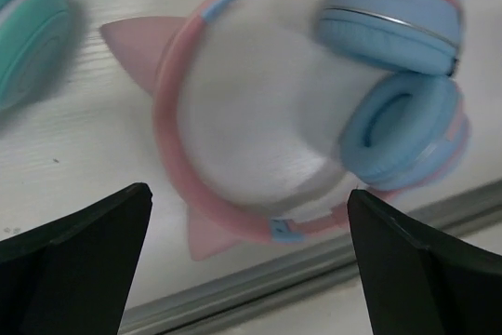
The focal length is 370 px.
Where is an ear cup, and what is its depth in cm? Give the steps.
Location: (397, 128)
Edge pixels: (366, 182), (445, 77)
Size in pixels = √((445 - 366)² + (182 - 77)²) = 131 px
True size ≈ 8.0 cm
Depth = focal length × true size / size in pixels = 370 × 8.0 / 131 = 22.6 cm
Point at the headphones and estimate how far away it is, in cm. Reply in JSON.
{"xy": [17, 17], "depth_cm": 14.7}
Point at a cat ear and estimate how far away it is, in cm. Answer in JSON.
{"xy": [137, 42], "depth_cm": 22.4}
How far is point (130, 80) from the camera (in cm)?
22.8
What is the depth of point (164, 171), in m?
0.249
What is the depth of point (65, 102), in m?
0.220
